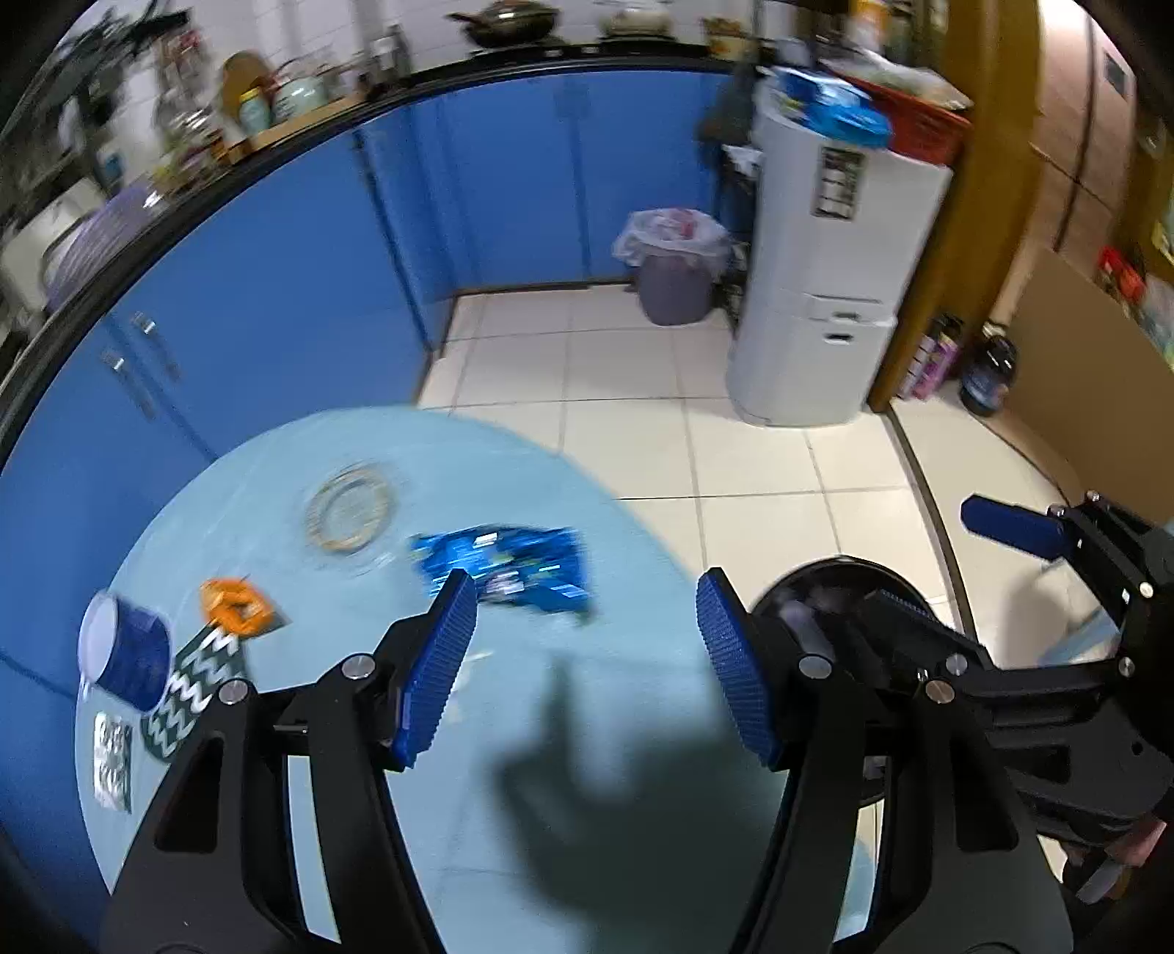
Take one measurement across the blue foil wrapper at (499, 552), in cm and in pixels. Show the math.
Real size ~ 3.6 cm
Edges: (498, 601), (501, 525)
Size in the image = sqrt((501 - 498)**2 + (601 - 525)**2) = 76 px
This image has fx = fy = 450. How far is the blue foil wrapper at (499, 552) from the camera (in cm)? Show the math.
Depth = focal length * real size / size in the image = 450 * 3.6 / 76 = 21.3 cm
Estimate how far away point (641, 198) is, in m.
1.177
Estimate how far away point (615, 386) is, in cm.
116.1
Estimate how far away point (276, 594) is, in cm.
22.1
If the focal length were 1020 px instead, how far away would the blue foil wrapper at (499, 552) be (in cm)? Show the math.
Depth = focal length * real size / size in the image = 1020 * 3.6 / 76 = 48.3 cm
